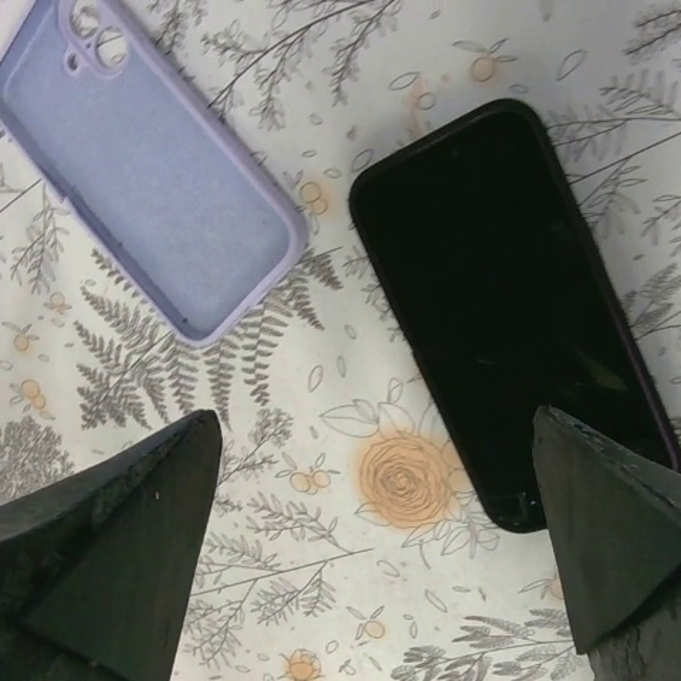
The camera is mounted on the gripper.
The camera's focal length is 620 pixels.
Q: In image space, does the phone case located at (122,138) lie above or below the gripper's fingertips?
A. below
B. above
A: B
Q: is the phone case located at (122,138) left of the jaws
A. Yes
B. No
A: A
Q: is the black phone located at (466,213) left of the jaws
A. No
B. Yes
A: A
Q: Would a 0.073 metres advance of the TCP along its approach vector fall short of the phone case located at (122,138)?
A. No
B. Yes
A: B
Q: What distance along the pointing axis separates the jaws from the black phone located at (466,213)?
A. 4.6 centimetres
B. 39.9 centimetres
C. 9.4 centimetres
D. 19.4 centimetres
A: C
